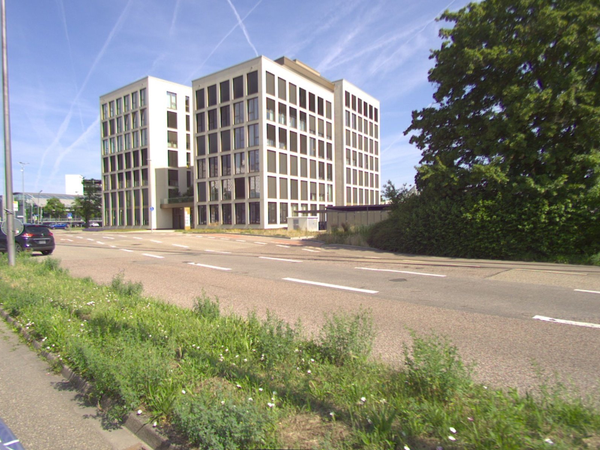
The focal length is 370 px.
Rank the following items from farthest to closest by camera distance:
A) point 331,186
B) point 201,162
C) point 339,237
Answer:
point 331,186 → point 201,162 → point 339,237

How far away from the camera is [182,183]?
229ft

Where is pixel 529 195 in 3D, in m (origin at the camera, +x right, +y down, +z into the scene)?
(9.15, -1.16, 15.56)

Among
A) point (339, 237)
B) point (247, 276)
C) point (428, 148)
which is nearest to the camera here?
point (247, 276)

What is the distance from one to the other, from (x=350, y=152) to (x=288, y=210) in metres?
23.5

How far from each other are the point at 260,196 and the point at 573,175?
39.1m

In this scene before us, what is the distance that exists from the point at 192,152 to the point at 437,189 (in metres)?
60.7

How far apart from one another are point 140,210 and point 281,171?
29561 mm

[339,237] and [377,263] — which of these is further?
[339,237]

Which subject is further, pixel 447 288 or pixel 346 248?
pixel 346 248

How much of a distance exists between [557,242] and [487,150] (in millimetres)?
4795

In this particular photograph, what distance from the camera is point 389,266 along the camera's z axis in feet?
43.5

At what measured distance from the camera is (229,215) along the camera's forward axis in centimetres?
5452

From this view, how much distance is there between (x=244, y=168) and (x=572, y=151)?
41.3m

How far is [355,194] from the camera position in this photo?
74251mm

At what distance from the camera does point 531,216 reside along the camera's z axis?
15278mm

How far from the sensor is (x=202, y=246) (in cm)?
2446

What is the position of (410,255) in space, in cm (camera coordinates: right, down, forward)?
(504, 136, 1750)

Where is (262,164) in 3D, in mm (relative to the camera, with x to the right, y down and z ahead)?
(-5163, -8010, 50391)

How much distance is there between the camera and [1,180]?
36.9ft

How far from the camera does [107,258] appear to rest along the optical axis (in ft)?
55.2

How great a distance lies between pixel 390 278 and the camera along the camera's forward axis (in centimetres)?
998

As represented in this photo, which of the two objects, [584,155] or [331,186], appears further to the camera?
[331,186]
